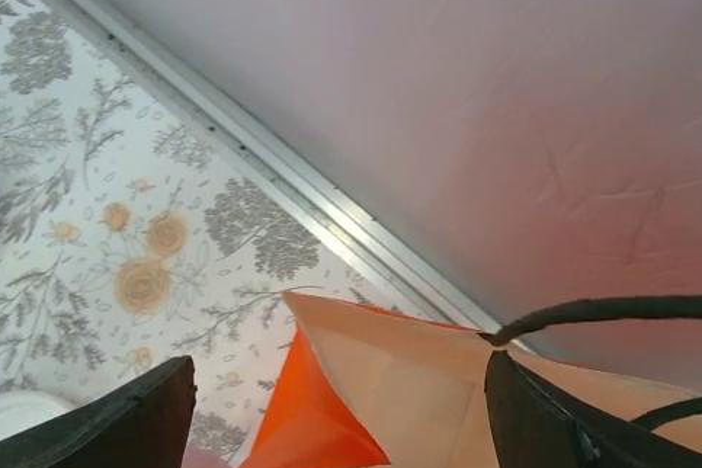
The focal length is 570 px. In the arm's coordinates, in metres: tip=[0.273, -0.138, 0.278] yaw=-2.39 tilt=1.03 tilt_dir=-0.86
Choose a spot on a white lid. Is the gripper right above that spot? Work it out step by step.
White lid: pixel (13, 412)
Going straight down, the gripper lands at: (318, 382)
Gap right in the picture ≈ -0.201 m
Gap up in the picture ≈ -0.022 m
Picture right, in the arm's axes = (cos(yaw), sin(yaw)) = (cos(-2.39), sin(-2.39)) = (-0.731, -0.683)
Picture up, in the arm's axes = (-sin(yaw), cos(yaw)) = (0.683, -0.731)
Move = gap right × picture right + gap up × picture up = -0.201 × (-0.731, -0.683) + (-0.022) × (0.683, -0.731) = (0.132, 0.153) m
Target = tip + move = (0.273, -0.138) + (0.132, 0.153) = (0.405, 0.015) m
Distance to move = √(0.132² + 0.153²) = 0.202 m
Lined up (within 0.02 m)? 0.202 ≥ 0.02, so no
